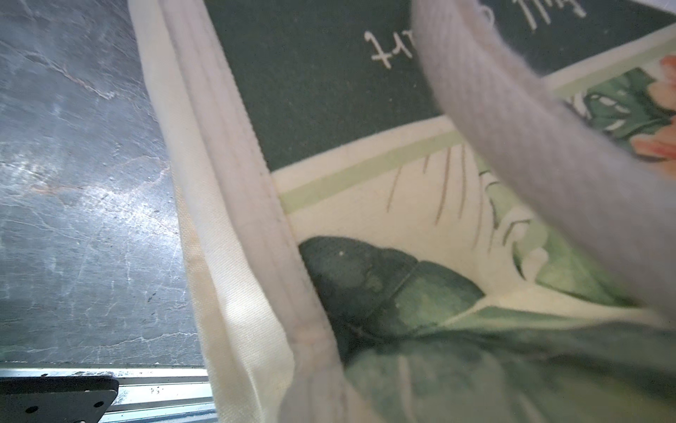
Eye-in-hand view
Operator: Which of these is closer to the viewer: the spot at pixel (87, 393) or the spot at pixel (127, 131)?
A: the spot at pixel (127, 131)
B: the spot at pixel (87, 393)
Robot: A
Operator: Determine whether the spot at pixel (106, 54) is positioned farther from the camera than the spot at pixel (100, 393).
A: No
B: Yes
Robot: A
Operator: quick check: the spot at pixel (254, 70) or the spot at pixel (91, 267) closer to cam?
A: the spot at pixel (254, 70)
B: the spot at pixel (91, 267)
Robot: A
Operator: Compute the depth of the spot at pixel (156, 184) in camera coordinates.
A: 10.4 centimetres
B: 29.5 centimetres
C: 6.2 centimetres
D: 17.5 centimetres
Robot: D
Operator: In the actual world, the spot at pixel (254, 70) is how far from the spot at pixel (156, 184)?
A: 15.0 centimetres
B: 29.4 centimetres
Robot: A
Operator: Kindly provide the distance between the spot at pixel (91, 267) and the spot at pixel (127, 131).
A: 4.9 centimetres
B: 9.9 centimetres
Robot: B
